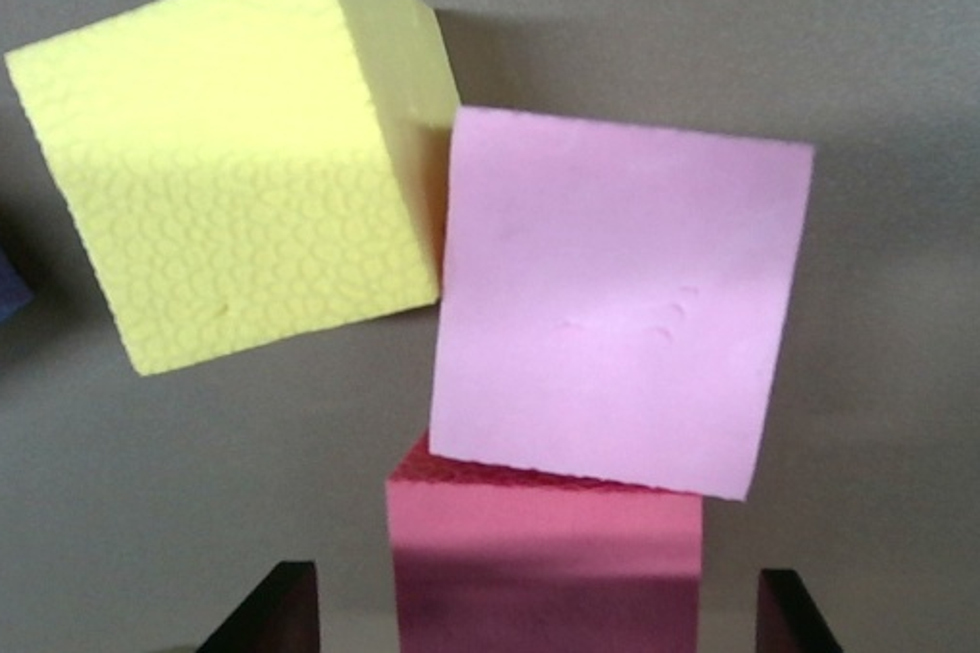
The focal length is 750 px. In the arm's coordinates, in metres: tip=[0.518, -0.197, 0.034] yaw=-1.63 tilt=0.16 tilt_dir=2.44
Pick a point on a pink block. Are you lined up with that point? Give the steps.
Pink block: pixel (547, 590)
Spot straight below the gripper: (538, 606)
Gap right in the image ≈ 0.005 m
Gap up in the image ≈ 0.015 m
Image right, in the arm's axes = (cos(yaw), sin(yaw)) = (cos(-1.63), sin(-1.63)) = (-0.059, -0.998)
Image up, in the arm's axes = (-sin(yaw), cos(yaw)) = (0.998, -0.059)
Move = gap right × image right + gap up × image up = 0.005 × (-0.059, -0.998) + 0.015 × (0.998, -0.059) = (0.015, -0.006) m
New position = tip + move = (0.518, -0.197) + (0.015, -0.006) = (0.533, -0.203) m
Distance to move = √(0.015² + (-0.006)²) = 0.016 m
Lined up (within 0.02 m)? 0.016 < 0.02, so yes
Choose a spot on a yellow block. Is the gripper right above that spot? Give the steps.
Yellow block: pixel (243, 133)
Spot straight below the gripper: (538, 606)
Gap right in the image ≈ -0.043 m
Gap up in the image ≈ 0.101 m
Image right, in the arm's axes = (cos(yaw), sin(yaw)) = (cos(-1.63), sin(-1.63)) = (-0.059, -0.998)
Image up, in the arm's axes = (-sin(yaw), cos(yaw)) = (0.998, -0.059)
Move = gap right × image right + gap up × image up = -0.043 × (-0.059, -0.998) + 0.101 × (0.998, -0.059) = (0.103, 0.037) m
New position = tip + move = (0.518, -0.197) + (0.103, 0.037) = (0.621, -0.160) m
Distance to move = √(0.103² + 0.037²) = 0.109 m
Lined up (within 0.02 m)? 0.109 ≥ 0.02, so no
